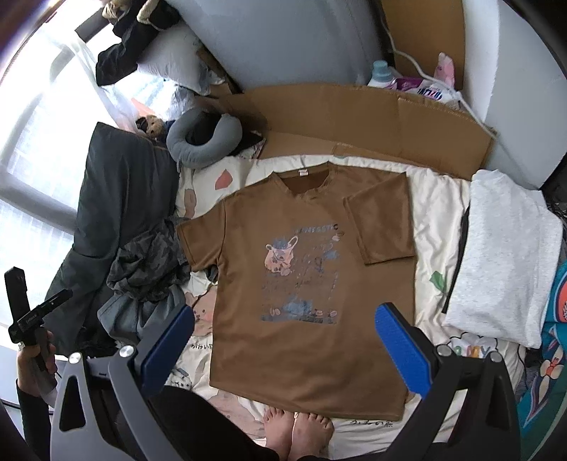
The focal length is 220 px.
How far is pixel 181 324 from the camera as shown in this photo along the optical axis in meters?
0.092

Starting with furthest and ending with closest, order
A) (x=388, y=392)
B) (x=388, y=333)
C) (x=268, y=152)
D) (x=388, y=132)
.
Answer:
(x=268, y=152), (x=388, y=132), (x=388, y=392), (x=388, y=333)

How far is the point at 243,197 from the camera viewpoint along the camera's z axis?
2.188 feet

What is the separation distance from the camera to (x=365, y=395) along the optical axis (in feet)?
1.247

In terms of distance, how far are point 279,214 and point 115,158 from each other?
2.174ft

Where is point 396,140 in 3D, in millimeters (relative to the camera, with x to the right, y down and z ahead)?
(289, -255, 465)

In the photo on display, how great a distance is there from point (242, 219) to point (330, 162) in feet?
1.037

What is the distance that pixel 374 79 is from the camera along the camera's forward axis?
1.402 feet

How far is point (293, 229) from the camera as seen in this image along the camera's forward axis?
58.4 centimetres

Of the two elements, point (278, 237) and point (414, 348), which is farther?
point (278, 237)

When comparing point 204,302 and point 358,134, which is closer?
point 358,134

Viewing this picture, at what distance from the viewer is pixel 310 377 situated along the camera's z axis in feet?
1.489

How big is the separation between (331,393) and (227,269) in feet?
1.456

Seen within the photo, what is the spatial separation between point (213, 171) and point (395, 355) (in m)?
0.760

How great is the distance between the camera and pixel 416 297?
418 millimetres

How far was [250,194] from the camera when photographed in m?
0.665

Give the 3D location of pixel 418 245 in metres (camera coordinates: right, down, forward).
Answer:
(0.321, 0.016, 0.450)

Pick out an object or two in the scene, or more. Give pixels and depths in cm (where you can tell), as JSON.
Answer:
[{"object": "shirt", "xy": [308, 283], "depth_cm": 53.0}, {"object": "window", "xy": [39, 149]}]
